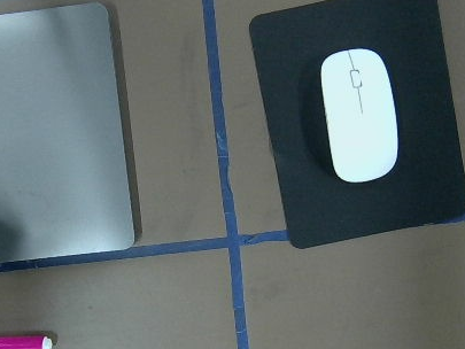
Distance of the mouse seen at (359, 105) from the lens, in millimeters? ~452 mm.
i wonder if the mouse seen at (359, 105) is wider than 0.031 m Yes.
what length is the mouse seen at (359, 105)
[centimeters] ~11.2 cm.
